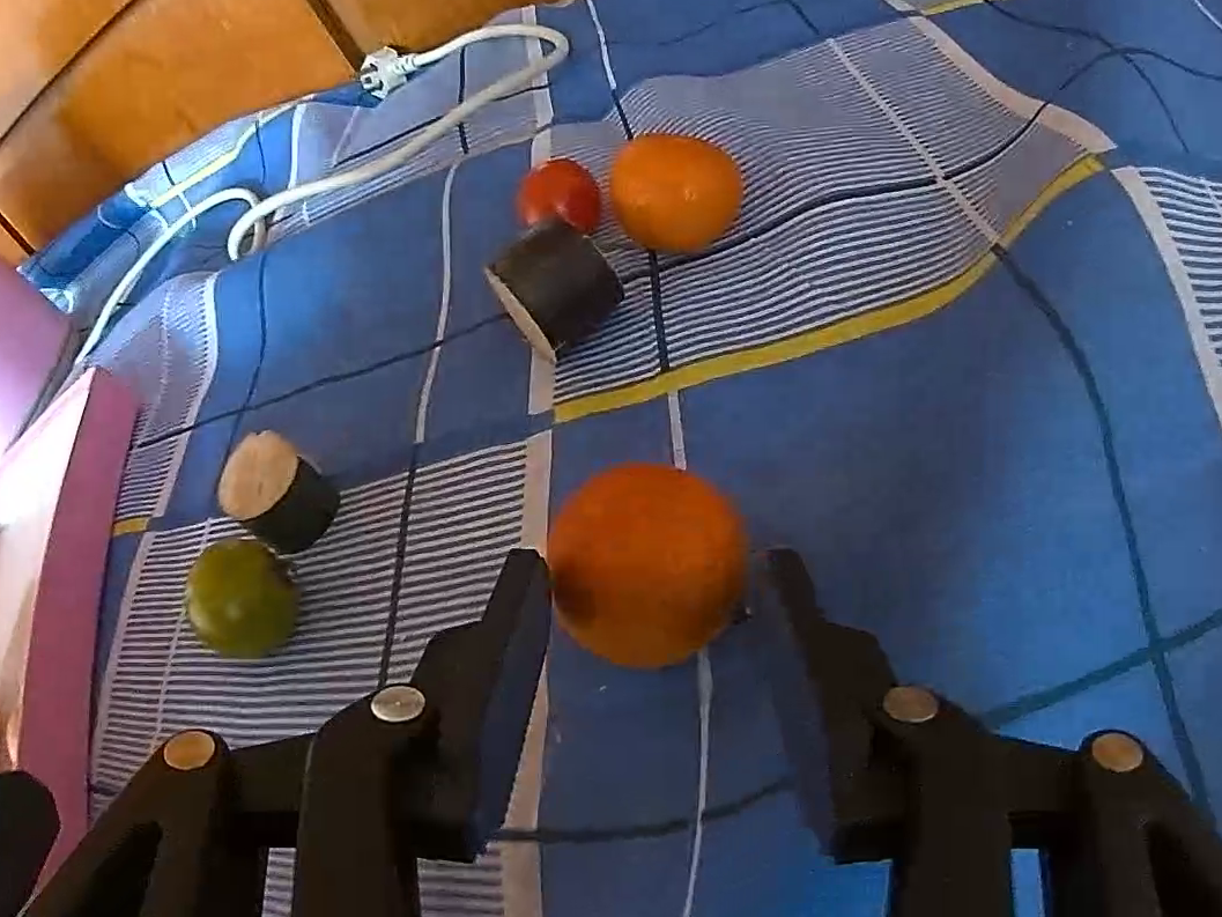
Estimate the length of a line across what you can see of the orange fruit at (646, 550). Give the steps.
True span ≈ 3.8 cm
Endpoints: (636, 667), (655, 464)
Span in pixels = sqrt((655 - 636)^2 + (667 - 464)^2) = 204 px
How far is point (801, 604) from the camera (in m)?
0.102
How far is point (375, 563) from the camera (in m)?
0.180
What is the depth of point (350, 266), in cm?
27.3
